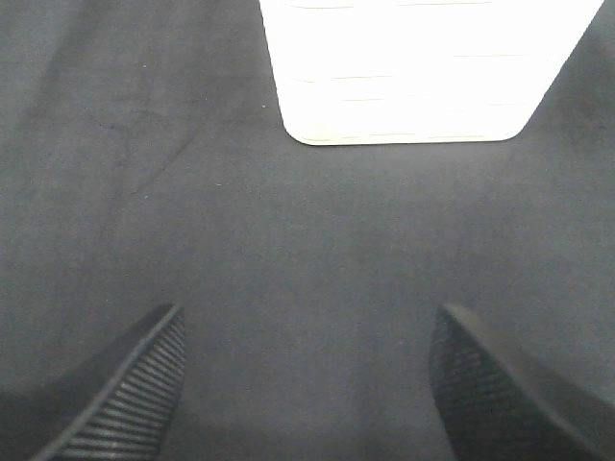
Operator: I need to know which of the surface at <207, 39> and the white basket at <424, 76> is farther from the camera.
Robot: I think the surface at <207, 39>.
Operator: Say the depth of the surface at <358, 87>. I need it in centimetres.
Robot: The camera is 36.1 centimetres from the surface at <358, 87>.
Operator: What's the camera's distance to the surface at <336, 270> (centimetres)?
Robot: Maybe 36.0 centimetres.
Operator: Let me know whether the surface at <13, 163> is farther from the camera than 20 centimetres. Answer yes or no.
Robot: Yes
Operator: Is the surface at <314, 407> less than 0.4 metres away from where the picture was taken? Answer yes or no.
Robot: Yes
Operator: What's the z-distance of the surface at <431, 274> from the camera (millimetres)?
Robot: 357 millimetres or so.
